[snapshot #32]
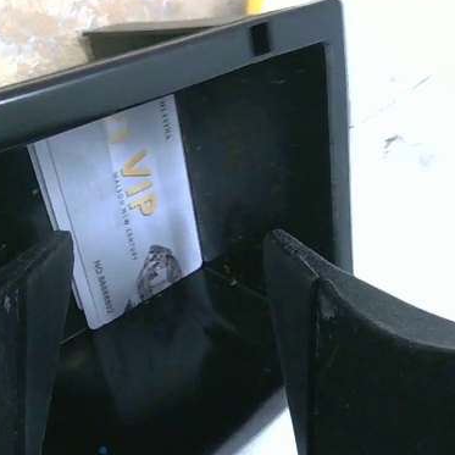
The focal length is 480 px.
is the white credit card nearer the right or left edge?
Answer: left
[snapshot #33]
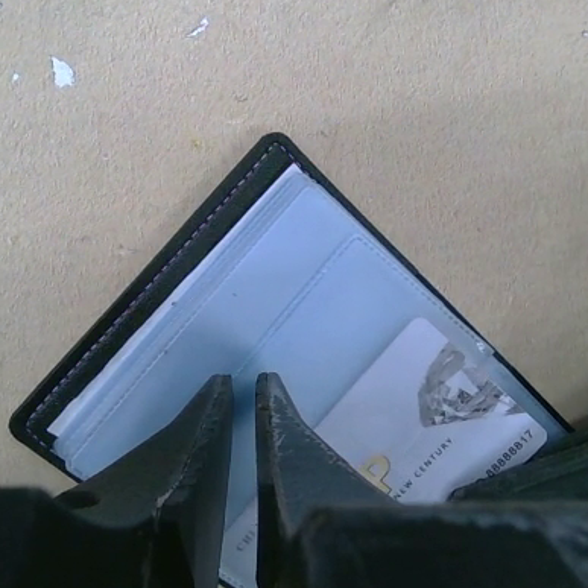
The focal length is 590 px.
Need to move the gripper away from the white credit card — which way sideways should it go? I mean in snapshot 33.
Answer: left
